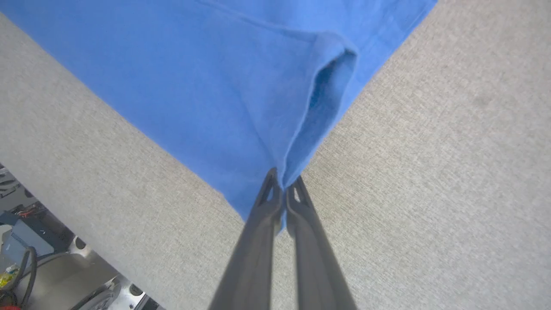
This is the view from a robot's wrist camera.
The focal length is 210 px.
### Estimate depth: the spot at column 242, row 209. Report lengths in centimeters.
15

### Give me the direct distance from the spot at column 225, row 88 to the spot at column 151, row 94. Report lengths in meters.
0.06

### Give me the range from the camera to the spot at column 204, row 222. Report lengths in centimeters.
16

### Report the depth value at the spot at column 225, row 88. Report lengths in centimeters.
15

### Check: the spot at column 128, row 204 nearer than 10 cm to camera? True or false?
False

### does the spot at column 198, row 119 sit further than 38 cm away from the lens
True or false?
False

